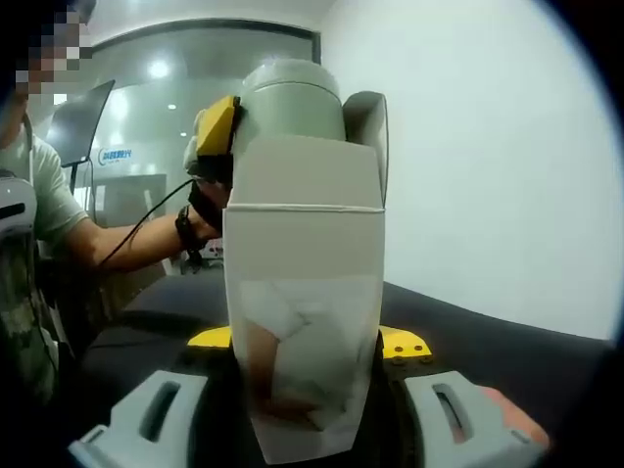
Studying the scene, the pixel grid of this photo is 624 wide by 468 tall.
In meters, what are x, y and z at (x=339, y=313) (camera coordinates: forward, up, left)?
(0.076, -0.031, -0.011)

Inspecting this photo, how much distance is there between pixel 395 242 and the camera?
573mm

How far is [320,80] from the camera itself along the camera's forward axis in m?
0.089

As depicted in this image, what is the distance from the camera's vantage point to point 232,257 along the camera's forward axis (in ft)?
0.230

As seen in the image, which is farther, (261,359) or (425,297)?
(425,297)

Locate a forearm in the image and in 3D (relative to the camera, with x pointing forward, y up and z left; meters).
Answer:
[147,246], at (0.229, -0.018, 0.238)

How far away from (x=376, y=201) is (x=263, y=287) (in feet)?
0.182

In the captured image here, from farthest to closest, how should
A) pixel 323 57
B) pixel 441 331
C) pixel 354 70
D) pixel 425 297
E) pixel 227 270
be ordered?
1. pixel 323 57
2. pixel 354 70
3. pixel 425 297
4. pixel 441 331
5. pixel 227 270

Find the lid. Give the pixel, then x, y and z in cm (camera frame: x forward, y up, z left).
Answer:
(292, 72), at (8.2, 8.3, 1.0)

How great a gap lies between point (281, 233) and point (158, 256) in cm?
27.2

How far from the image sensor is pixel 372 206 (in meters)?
0.079

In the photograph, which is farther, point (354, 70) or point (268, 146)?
point (354, 70)

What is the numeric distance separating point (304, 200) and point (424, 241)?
49.3 centimetres

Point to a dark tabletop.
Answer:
[488,342]

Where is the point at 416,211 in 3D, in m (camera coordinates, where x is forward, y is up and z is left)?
(0.495, 0.058, -0.277)

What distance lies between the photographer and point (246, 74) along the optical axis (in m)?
0.858

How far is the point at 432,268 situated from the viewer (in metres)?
0.447

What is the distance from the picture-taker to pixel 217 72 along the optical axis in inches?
31.26

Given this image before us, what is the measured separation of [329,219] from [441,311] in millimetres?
417

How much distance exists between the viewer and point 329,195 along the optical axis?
76mm
